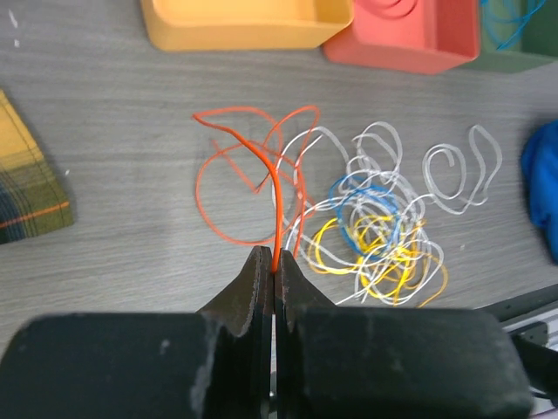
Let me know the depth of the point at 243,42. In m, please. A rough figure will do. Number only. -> 0.31
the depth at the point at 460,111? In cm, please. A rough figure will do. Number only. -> 47
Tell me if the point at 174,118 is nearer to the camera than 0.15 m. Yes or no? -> no
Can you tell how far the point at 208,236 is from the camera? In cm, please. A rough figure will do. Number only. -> 33
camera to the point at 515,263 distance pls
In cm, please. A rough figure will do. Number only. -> 54
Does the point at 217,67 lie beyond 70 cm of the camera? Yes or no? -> no
